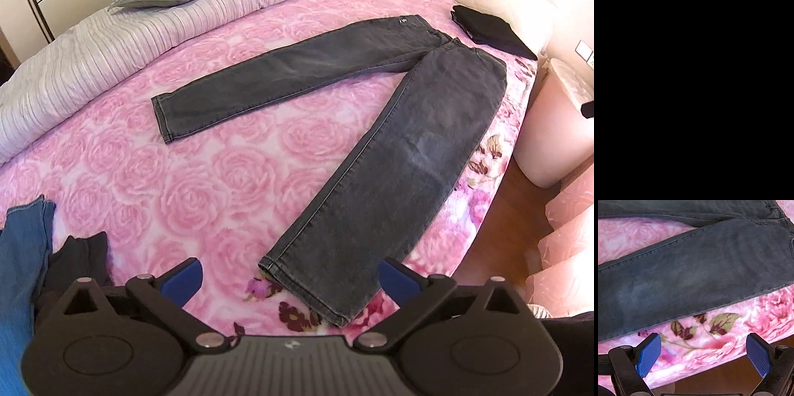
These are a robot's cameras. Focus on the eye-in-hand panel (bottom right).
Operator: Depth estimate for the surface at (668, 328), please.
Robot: About 44.0 centimeters.
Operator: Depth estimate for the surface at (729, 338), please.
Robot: About 45.4 centimeters.
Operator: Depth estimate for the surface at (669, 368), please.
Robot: About 42.1 centimeters.
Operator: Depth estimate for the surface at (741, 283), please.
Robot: About 51.1 centimeters.
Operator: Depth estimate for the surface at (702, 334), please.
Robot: About 44.8 centimeters.
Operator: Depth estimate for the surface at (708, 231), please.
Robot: About 55.6 centimeters.
